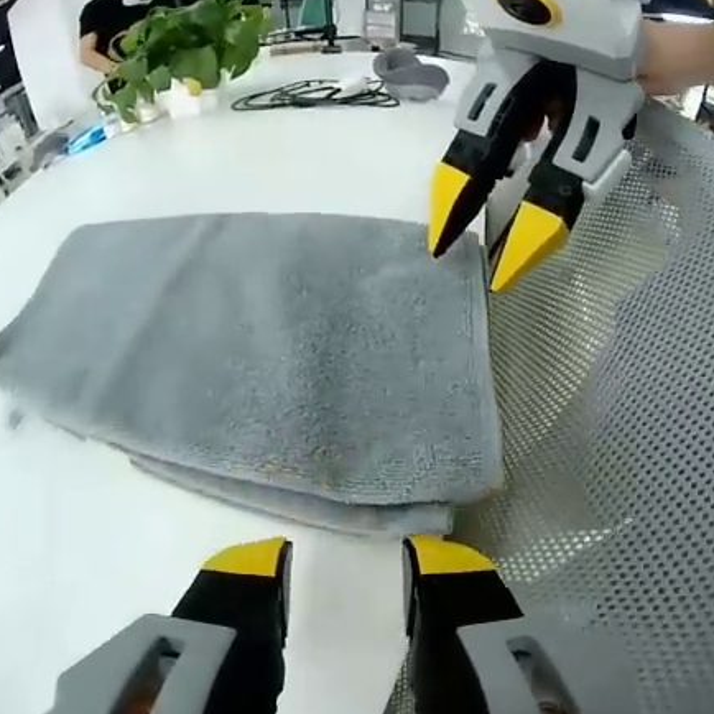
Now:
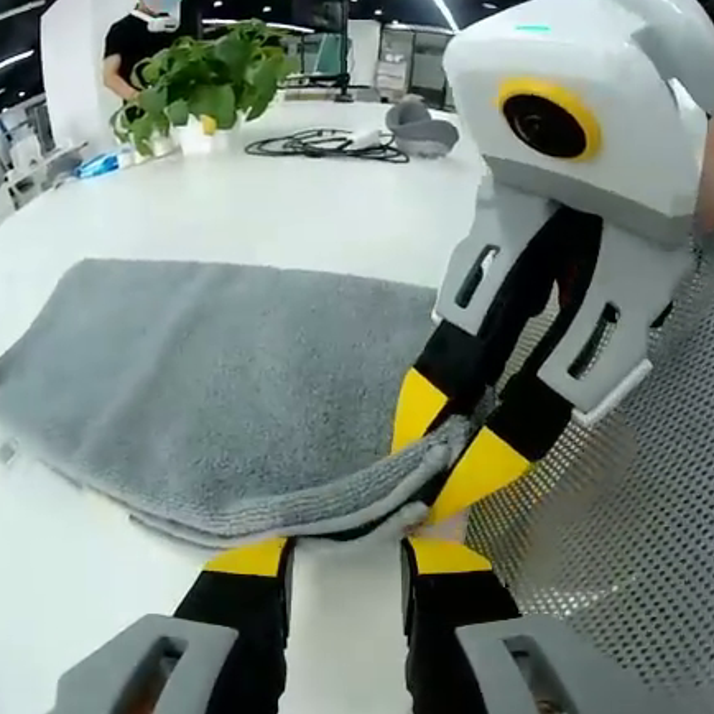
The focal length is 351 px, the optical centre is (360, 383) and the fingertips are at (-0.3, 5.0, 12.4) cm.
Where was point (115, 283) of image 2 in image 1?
[112, 244]
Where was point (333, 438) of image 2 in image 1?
[320, 367]
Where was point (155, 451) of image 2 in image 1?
[153, 397]
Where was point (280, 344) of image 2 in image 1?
[271, 285]
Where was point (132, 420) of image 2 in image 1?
[131, 370]
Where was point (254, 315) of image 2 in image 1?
[245, 259]
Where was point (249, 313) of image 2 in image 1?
[240, 258]
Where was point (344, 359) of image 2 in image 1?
[332, 294]
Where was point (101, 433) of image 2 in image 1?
[102, 386]
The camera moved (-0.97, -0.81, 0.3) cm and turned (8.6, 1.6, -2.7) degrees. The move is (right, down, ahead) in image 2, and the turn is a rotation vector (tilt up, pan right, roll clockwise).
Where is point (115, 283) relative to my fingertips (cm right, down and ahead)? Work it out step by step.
Match in image 1: (112, 244)
Lens distortion: too large to triangulate
Depth by eye ≈ 22.7 cm
Right of the camera ≈ -20.1 cm
Down from the camera ≈ -8.2 cm
From the fingertips = (right, down, depth) − fingertips = (-20.1, -8.2, 22.7) − (-0.3, 5.0, 12.4) = (-19.8, -13.2, 10.3) cm
Between the fingers? no
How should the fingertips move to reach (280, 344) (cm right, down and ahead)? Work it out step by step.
Match in image 1: (271, 285)
Lens distortion: too large to triangulate
Depth by eye ≈ 18.9 cm
Right of the camera = (x − centre x) × depth ÷ focal length = (280 − 360) × 18.9 ÷ 351 = -4.3 cm
Down from the camera = (y − centre y) × depth ÷ focal length = (344 − 383) × 18.9 ÷ 351 = -2.1 cm
From the fingertips = (right, down, depth) − fingertips = (-4.3, -2.1, 18.9) − (-0.3, 5.0, 12.4) = (-4.0, -7.1, 6.5) cm
Between the fingers? no
